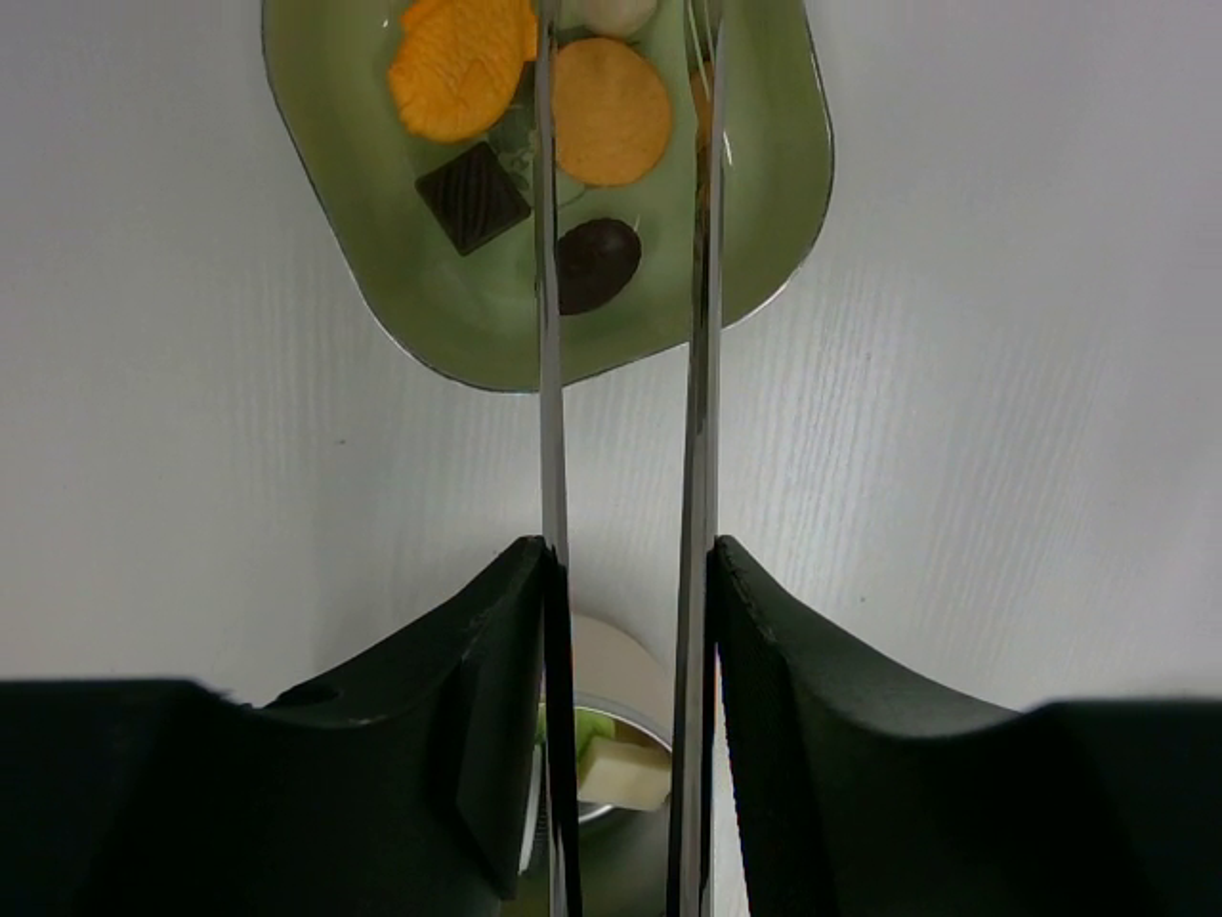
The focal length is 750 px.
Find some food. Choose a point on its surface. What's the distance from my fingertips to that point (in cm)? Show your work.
Where the fingertips would meet: pixel (625, 556), depth ≈ 14.9 cm
Food: pixel (613, 113), depth ≈ 22.7 cm
Forward = object depth − fingertip depth = 22.7 − 14.9 = 7.8 cm
Right of the fingertips ≈ -0.3 cm
Down from the fingertips ≈ -12.5 cm
Distance = √(forward² + right² + down²) = √(7.8² + (-0.3)² + (-12.5)²) = 14.7 cm
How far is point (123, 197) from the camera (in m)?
0.23
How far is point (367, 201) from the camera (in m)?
0.22
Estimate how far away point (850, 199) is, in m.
0.25
